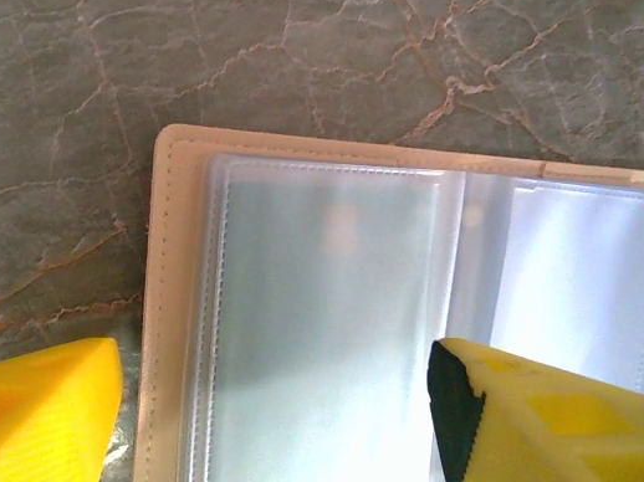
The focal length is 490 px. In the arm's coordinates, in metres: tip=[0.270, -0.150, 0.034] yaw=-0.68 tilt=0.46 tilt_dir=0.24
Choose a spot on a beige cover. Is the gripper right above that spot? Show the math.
Beige cover: at (183, 152)
Spot straight below the gripper: (245, 330)
Gap right in the image ≈ -0.011 m
Gap up in the image ≈ 0.041 m
Image right, in the arm's axes = (cos(yaw), sin(yaw)) = (cos(-0.68), sin(-0.68)) = (0.778, -0.629)
Image up, in the arm's axes = (-sin(yaw), cos(yaw)) = (0.629, 0.778)
Move = gap right × image right + gap up × image up = -0.011 × (0.778, -0.629) + 0.041 × (0.629, 0.778) = (0.017, 0.039) m
Goal = tip + move = (0.270, -0.150) + (0.017, 0.039) = (0.287, -0.111) m
Length of the move = √(0.017² + 0.039²) = 0.043 m
Lined up (within 0.02 m)? 0.043 ≥ 0.02, so no
